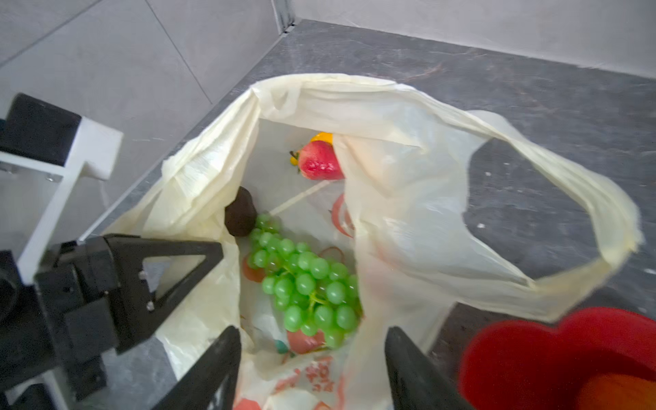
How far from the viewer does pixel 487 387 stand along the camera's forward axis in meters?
0.173

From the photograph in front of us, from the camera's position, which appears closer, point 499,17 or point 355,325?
point 355,325

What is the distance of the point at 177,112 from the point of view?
1.595 ft

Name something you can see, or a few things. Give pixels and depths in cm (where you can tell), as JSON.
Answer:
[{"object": "dark brown ovoid fruit", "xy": [240, 216]}, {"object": "red dimpled strawberry", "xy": [320, 161], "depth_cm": 28.5}, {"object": "yellow fruit", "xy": [322, 136]}]

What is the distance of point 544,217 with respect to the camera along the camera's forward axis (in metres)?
0.253

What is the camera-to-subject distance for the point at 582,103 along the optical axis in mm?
305

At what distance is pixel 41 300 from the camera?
0.335 ft

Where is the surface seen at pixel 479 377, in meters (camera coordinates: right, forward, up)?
(0.124, 0.171, -0.121)

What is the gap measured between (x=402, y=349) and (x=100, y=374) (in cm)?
14.7

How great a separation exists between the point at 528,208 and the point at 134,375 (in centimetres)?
48.3

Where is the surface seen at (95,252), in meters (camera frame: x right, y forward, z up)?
(-0.115, 0.121, -0.023)

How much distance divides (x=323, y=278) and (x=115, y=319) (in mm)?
151

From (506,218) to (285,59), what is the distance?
0.466 metres

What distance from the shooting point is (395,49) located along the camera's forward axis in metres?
0.430

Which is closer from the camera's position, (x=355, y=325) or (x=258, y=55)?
(x=355, y=325)

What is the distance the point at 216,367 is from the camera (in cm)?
7.1

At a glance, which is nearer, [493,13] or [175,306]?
[175,306]

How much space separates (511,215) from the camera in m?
0.260
